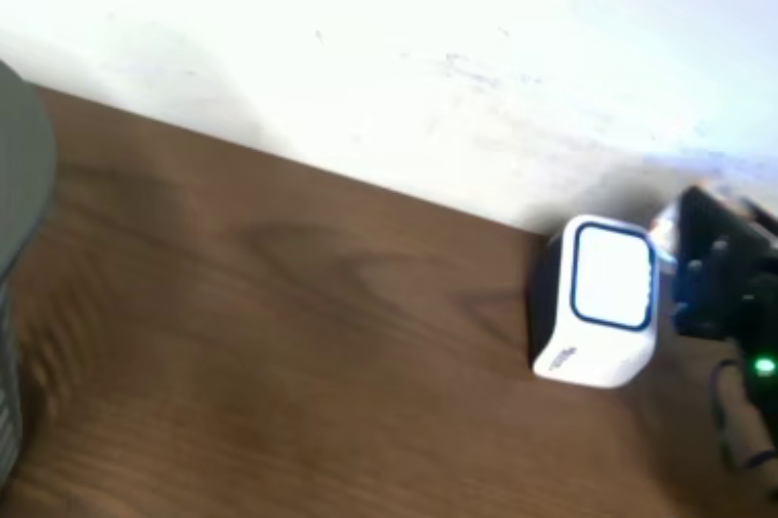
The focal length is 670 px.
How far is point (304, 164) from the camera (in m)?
0.631
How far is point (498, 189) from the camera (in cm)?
61.5
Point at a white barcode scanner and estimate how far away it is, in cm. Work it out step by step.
Location: (594, 275)
Edges: (589, 385), (596, 218)
Size in the image = √((596 − 589)² + (385 − 218)²) = 167 px
Physical size ≈ 14.0 cm
Distance = focal length × physical size / size in the image = 670 × 14.0 / 167 = 56.2 cm
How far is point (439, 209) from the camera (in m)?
0.638
